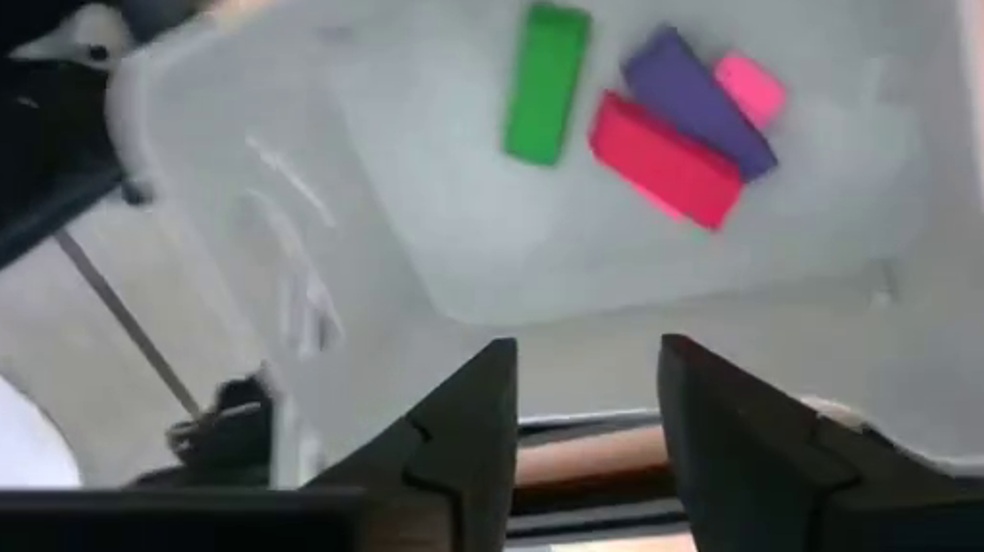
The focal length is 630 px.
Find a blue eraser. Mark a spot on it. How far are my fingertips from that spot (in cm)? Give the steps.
Where the fingertips would meet: pixel (586, 360), depth ≈ 10.9 cm
Blue eraser: pixel (674, 87), depth ≈ 17.7 cm
Ahead = object depth - fingertip depth = 17.7 - 10.9 = 6.8 cm
Right of the fingertips ≈ 3.2 cm
Down from the fingertips ≈ -6.6 cm
Distance = √(ahead² + right² + down²) = √(6.8² + 3.2² + (-6.6)²) = 10.0 cm
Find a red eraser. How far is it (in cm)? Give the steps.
Position in the image: (680, 172)
Opposite edges: (595, 123), (730, 205)
Size in the image = √((730 - 595)² + (205 - 123)²) = 158 px
True size ≈ 4.6 cm
Distance from the camera = focal length · true size / size in the image = 630 · 4.6 / 158 = 18.3 cm
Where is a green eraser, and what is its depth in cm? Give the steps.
Position in the image: (554, 26)
Opposite edges: (524, 159), (562, 7)
Size in the image = √((562 - 524)² + (159 - 7)²) = 157 px
True size ≈ 4.8 cm
Distance from the camera = focal length · true size / size in the image = 630 · 4.8 / 157 = 19.3 cm
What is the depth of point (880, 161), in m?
0.17
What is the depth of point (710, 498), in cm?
8.3
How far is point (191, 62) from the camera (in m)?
0.15
